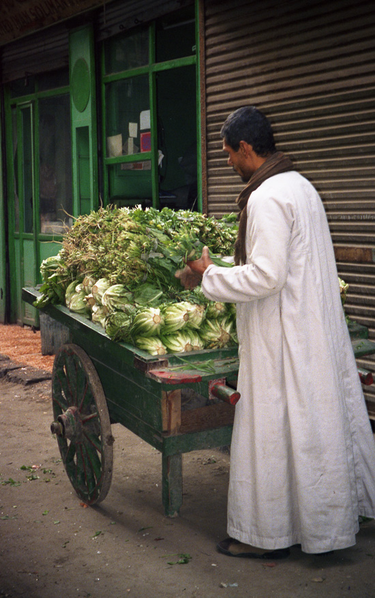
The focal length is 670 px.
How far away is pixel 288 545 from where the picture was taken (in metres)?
3.02

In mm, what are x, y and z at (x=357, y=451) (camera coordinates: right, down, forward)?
(807, 725, 3201)

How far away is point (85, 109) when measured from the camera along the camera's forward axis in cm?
759

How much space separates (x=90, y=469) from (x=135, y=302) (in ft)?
3.44

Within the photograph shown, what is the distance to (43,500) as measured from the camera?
4.05 m

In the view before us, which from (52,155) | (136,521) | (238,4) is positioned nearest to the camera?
(136,521)

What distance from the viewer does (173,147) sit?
22.9 ft

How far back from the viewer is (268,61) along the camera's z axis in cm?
533

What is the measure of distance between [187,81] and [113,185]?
4.63 ft

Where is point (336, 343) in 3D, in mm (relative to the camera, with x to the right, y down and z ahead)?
(678, 202, 3072)

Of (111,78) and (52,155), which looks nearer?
(111,78)

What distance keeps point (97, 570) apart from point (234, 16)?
4.44m

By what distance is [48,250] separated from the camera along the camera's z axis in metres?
8.73

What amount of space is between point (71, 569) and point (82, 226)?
79.8 inches

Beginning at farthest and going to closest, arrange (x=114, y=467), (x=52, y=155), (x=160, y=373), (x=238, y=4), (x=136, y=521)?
1. (x=52, y=155)
2. (x=238, y=4)
3. (x=114, y=467)
4. (x=136, y=521)
5. (x=160, y=373)

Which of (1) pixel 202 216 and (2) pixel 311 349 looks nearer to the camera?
(2) pixel 311 349

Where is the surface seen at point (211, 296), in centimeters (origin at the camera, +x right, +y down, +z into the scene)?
(11, -1, 306)

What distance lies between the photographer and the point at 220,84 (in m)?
5.85

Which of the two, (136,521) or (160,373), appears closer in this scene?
(160,373)

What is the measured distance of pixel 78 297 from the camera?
3.93 metres

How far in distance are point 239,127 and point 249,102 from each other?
2.68m

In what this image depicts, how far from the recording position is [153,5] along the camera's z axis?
6520mm

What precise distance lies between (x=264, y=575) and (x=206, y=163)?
3952 mm
